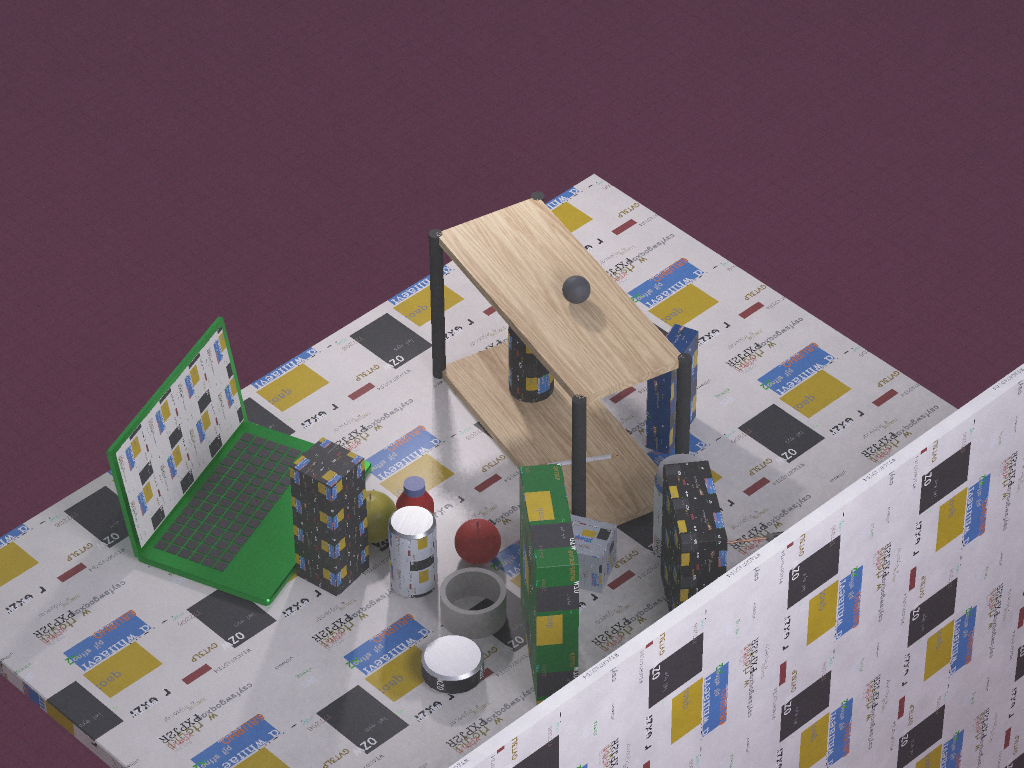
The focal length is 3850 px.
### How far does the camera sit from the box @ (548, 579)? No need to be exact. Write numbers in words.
five hundred two centimetres

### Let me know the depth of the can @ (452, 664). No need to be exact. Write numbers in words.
five hundred nineteen centimetres

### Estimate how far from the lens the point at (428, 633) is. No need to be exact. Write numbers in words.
five hundred twenty-nine centimetres

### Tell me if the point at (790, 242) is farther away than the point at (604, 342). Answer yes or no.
yes

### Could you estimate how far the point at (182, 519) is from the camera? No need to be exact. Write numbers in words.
five hundred forty-four centimetres

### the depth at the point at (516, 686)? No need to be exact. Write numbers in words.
five hundred twenty-one centimetres

